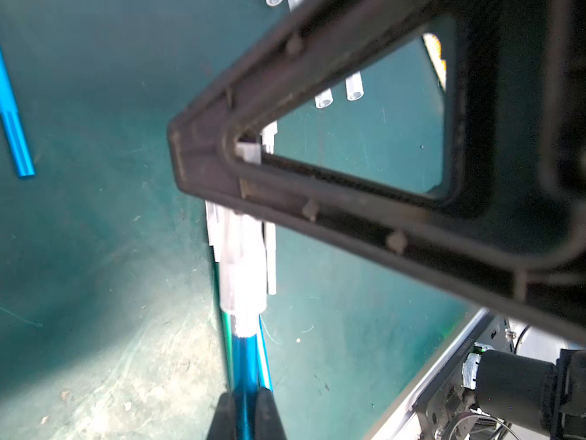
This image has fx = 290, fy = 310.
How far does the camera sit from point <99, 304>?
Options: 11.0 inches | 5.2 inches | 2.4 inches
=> 5.2 inches
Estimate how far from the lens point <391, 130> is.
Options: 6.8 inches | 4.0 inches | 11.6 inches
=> 11.6 inches
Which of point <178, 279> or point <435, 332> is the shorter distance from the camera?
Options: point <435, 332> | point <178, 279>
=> point <178, 279>
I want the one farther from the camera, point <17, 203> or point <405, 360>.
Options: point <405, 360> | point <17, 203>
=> point <405, 360>
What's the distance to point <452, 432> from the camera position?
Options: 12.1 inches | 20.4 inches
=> 12.1 inches
